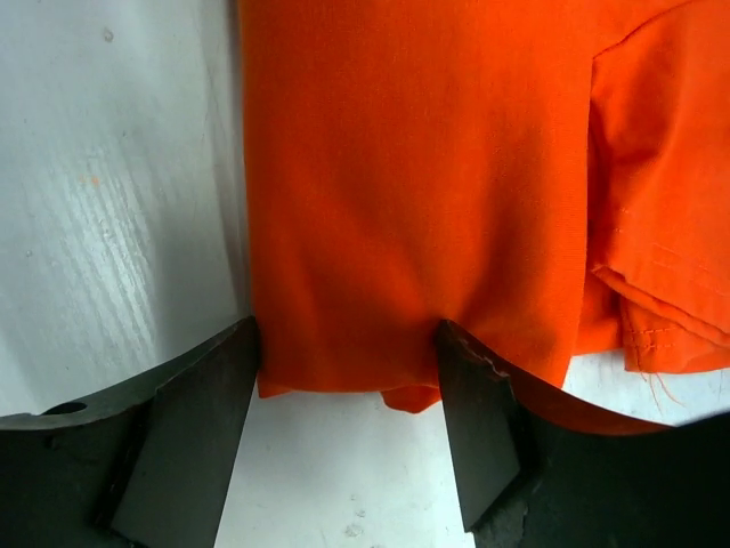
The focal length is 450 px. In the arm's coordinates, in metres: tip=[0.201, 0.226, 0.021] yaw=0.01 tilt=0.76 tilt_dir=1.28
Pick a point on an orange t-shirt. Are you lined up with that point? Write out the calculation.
Orange t-shirt: pixel (503, 168)
Where the gripper would land if it went straight down: (346, 330)
Gap right in the image ≈ 0.041 m
Gap up in the image ≈ 0.053 m
Image right, in the arm's axes = (cos(yaw), sin(yaw)) = (cos(0.01), sin(0.01)) = (1.000, 0.010)
Image up, in the arm's axes = (-sin(yaw), cos(yaw)) = (-0.010, 1.000)
Move = gap right × image right + gap up × image up = 0.041 × (1.000, 0.010) + 0.053 × (-0.010, 1.000) = (0.040, 0.053) m
Goal = tip + move = (0.201, 0.226) + (0.040, 0.053) = (0.241, 0.279) m
Distance to move = √(0.040² + 0.053²) = 0.066 m
Lined up (within 0.02 m)? 0.066 ≥ 0.02, so no
